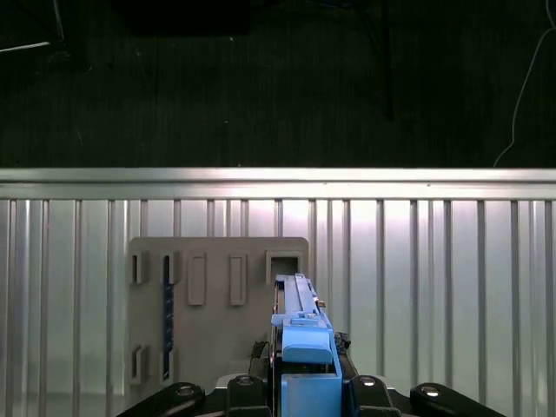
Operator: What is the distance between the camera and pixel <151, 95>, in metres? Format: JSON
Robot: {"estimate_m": 1.183}
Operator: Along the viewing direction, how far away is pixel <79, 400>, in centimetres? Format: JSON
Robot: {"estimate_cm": 39.9}
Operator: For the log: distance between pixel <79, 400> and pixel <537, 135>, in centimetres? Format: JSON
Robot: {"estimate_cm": 146.9}
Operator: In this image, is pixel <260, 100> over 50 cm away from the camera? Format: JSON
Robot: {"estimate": true}
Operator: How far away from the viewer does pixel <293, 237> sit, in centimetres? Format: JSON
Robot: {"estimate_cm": 39.5}
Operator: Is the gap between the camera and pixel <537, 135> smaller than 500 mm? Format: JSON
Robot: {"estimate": false}
